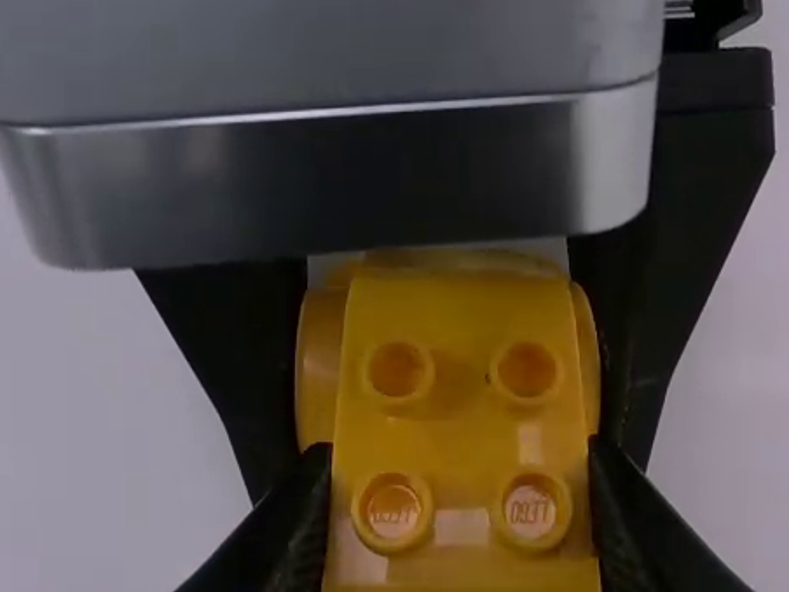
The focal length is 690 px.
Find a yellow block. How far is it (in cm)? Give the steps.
Position in the image: (459, 421)
Endpoints: (334, 448), (586, 444)
Size in pixels = sqrt((586 - 334)^2 + (448 - 444)^2) = 252 px
Real size ≈ 3.3 cm
Distance = focal length * real size / size in pixels = 690 * 3.3 / 252 = 9.0 cm
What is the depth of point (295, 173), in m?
0.062
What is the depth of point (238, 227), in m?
0.065
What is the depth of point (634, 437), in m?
0.116
